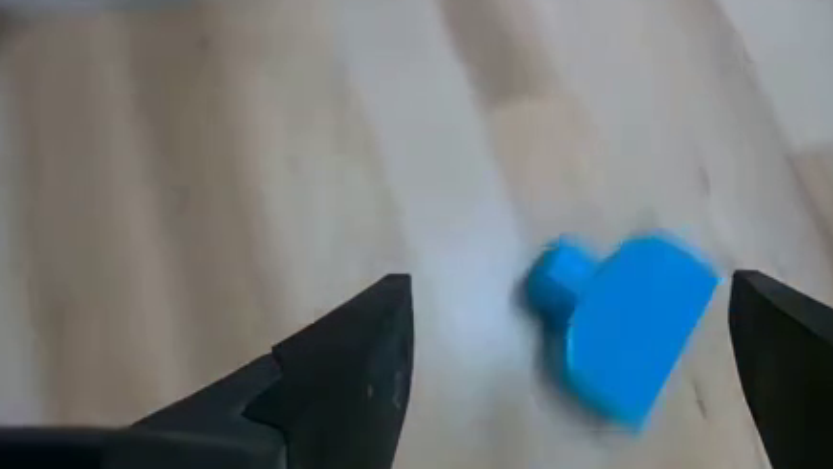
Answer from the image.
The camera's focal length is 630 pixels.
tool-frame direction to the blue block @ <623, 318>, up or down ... down
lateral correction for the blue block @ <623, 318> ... right
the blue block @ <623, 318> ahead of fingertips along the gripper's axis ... 9.0 cm
